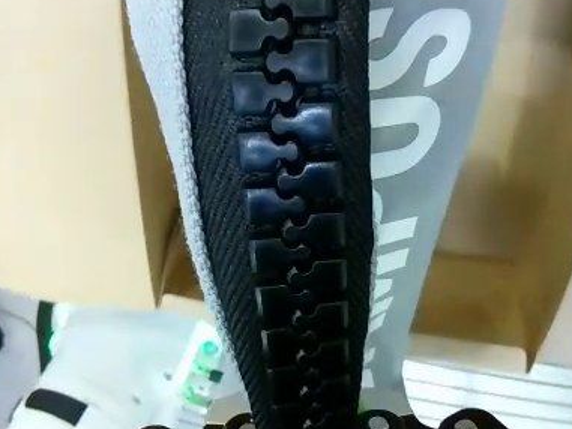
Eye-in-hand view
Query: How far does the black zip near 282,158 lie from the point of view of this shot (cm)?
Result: 7 centimeters.
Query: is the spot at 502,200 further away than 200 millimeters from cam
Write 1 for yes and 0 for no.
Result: 1
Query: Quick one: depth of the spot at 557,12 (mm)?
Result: 220 millimeters.
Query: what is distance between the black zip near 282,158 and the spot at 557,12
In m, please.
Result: 0.22 meters.
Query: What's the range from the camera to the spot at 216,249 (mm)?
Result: 73 millimeters.
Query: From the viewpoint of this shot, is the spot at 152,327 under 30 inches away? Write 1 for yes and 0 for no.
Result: 1
